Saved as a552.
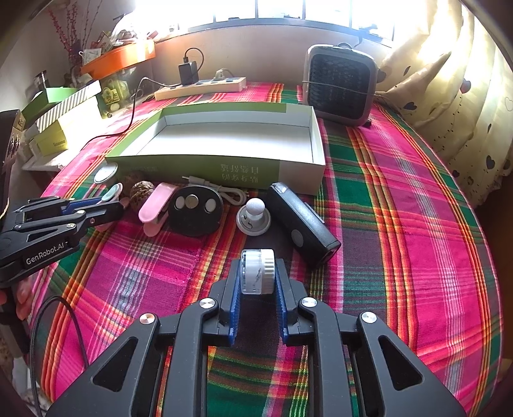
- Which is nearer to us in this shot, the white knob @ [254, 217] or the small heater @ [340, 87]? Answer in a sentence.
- It looks like the white knob is nearer.
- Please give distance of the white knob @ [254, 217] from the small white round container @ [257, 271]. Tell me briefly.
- Straight line: 4.6 centimetres.
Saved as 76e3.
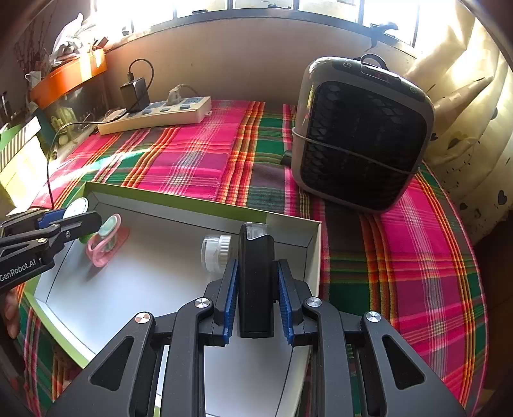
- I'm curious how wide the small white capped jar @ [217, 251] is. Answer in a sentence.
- I'd estimate 1.9 centimetres.
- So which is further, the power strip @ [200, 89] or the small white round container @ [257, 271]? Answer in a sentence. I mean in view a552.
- The power strip is the farther one.
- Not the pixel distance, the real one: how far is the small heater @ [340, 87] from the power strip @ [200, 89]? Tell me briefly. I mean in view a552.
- Close to 34.8 centimetres.
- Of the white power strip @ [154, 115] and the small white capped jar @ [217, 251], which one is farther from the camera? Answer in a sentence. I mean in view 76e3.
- The white power strip, it's more distant.
